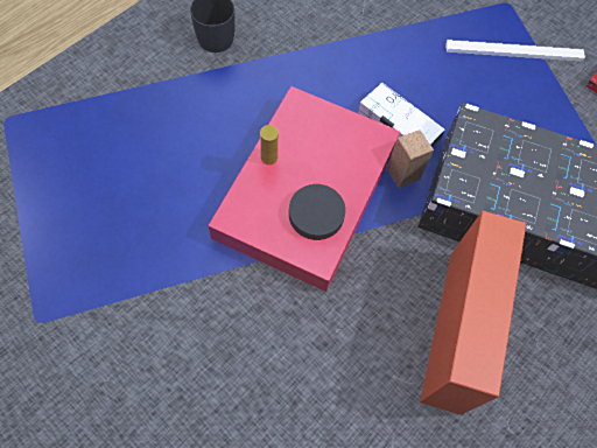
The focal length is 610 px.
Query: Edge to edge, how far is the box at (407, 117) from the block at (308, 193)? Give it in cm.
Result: 0.5
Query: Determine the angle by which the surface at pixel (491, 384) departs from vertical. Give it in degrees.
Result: 90
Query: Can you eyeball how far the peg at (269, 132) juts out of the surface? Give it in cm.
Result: 4.4
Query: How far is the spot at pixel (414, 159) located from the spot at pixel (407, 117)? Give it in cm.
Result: 7.9
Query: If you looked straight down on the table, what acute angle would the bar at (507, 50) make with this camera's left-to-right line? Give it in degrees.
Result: 3
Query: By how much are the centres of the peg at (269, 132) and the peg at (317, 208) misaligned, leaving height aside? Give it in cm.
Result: 7.5
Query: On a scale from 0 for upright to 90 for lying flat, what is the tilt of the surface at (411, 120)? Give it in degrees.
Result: 90
